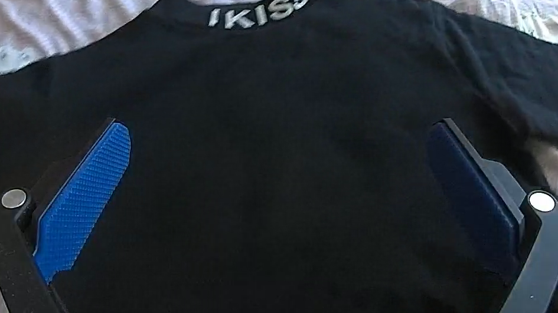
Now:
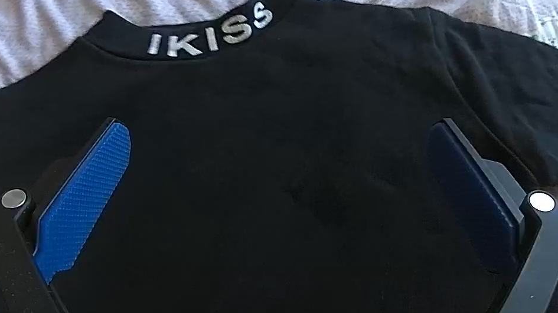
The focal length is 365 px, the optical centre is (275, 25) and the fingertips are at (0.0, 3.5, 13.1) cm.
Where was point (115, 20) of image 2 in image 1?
out of view
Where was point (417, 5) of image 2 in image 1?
out of view
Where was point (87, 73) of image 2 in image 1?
[156, 39]
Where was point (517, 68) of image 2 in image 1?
[502, 50]
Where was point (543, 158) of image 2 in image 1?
[523, 116]
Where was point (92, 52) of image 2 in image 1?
[161, 21]
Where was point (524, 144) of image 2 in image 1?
[507, 105]
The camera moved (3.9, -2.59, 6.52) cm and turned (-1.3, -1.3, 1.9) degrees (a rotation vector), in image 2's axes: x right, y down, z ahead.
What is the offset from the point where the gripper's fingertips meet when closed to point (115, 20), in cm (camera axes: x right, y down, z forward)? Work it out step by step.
Same point in image 1: out of view, so can't triangulate
Depth ≈ 25.4 cm
Right of the camera ≈ -11.9 cm
Down from the camera ≈ -0.4 cm
Offset = (right, down, depth) - fingertips = (-11.9, -0.4, 25.4) - (0.0, 3.5, 13.1) = (-11.9, -3.9, 12.3) cm
Would the fingertips close on that exact spot? no
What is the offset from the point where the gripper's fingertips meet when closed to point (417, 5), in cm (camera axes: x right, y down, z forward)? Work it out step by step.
Same point in image 1: out of view, so can't triangulate
Depth ≈ 29.8 cm
Right of the camera ≈ 12.3 cm
Down from the camera ≈ -1.8 cm
Offset = (right, down, depth) - fingertips = (12.3, -1.8, 29.8) - (0.0, 3.5, 13.1) = (12.3, -5.3, 16.7) cm
Would the fingertips close on that exact spot? no
